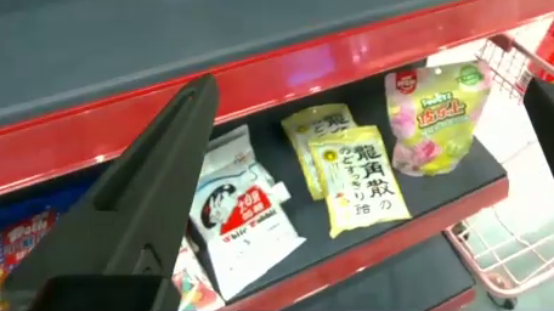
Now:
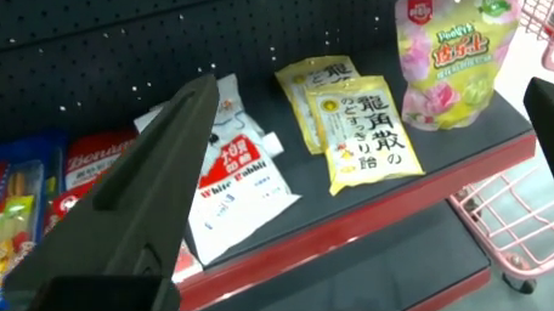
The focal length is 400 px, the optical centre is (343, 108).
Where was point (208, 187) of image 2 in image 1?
[228, 233]
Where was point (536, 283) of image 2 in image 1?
[516, 301]
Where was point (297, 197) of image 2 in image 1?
[303, 240]
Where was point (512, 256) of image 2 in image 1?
[494, 277]
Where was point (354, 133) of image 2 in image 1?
[350, 181]
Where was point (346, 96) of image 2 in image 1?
[344, 146]
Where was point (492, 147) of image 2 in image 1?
[470, 192]
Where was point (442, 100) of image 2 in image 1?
[427, 153]
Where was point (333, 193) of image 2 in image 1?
[333, 236]
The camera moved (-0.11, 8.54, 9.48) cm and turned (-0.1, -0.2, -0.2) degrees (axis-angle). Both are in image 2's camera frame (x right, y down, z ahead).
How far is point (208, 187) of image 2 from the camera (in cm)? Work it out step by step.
Match in image 1: (228, 233)
Lens distortion: small
Corrected for the turn = (228, 233) rotated by (0.1, 0.2, 0.2) degrees = (229, 232)
Disparity in y = 232 - 187 = 45 px
Pixels from centre = 232 - 108 = 124 px
Depth = (focal length * move down - pixels from centre * move ahead) / disparity = (400 * 8.54 - 124 * 9.48) / 45 = (3416 - 1175.52) / 45 = 2240.48 / 45 = 49.8 cm
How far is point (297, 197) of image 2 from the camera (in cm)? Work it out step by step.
Match in image 1: (303, 240)
Lens distortion: small
Corrected for the turn = (303, 240) rotated by (0.1, 0.2, 0.2) degrees = (304, 239)
Disparity in y = 239 - 197 = 42 px
Pixels from centre = 239 - 108 = 131 px
Depth = (focal length * move down - pixels from centre * move ahead) / disparity = (400 * 8.54 - 131 * 9.48) / 42 = (3416 - 1241.88) / 42 = 2174.12 / 42 = 51.8 cm
